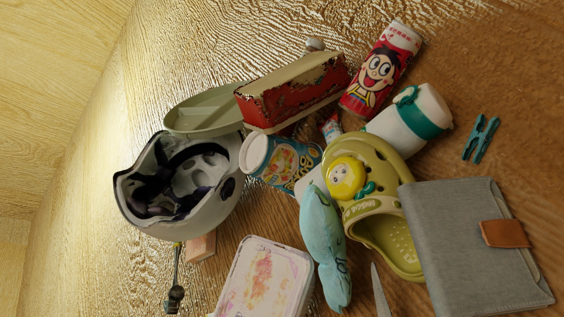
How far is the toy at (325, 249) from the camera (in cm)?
49.7
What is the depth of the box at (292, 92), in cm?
60.9
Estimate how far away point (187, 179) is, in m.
0.70
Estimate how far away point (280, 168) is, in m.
0.58
